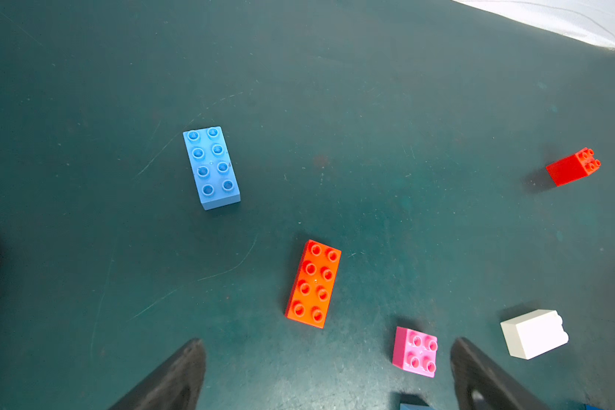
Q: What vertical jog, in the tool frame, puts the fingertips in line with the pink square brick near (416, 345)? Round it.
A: Move 10 cm down.
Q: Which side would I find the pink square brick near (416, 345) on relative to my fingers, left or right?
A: Pretty sure it's right.
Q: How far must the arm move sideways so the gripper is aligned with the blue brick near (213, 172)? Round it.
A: Approximately 10 cm to the left.
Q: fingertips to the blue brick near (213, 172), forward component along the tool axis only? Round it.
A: Roughly 14 cm ahead of the tips.
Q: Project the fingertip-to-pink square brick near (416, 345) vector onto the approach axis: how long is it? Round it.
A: 8 cm or so.
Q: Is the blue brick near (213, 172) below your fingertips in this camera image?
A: No.
